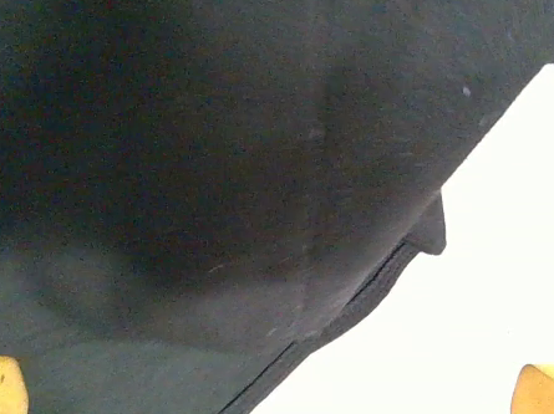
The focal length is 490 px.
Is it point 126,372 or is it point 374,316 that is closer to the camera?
point 126,372

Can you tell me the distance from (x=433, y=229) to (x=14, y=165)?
0.187 meters

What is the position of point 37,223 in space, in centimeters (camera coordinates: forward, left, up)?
(14.4, 7.1, -0.5)

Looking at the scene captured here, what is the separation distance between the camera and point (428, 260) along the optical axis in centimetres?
25.0

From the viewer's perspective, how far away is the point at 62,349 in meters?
0.162

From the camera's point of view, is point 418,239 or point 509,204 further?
point 509,204

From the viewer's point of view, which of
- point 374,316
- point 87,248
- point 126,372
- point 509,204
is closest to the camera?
point 87,248

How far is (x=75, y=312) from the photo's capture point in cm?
15.8

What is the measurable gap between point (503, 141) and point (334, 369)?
0.162 metres

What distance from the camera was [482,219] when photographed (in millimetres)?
270

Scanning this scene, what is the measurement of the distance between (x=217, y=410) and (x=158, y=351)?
0.115 feet

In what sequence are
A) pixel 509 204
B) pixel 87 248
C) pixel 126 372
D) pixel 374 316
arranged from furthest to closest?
pixel 509 204, pixel 374 316, pixel 126 372, pixel 87 248

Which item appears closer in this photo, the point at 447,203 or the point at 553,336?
the point at 447,203

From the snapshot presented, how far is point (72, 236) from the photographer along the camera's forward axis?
14.6cm

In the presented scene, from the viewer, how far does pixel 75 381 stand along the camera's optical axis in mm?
164

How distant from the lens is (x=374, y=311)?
0.232 m

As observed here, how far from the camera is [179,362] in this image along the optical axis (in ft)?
0.599

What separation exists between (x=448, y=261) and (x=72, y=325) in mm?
184

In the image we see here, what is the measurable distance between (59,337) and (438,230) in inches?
7.04

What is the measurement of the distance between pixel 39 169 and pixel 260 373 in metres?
0.118

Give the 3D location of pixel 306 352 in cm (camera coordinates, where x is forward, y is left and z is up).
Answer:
(21.2, -1.3, -6.3)

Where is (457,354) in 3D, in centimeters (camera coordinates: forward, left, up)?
(25.9, -9.5, -7.8)

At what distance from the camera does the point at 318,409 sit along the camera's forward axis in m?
0.216
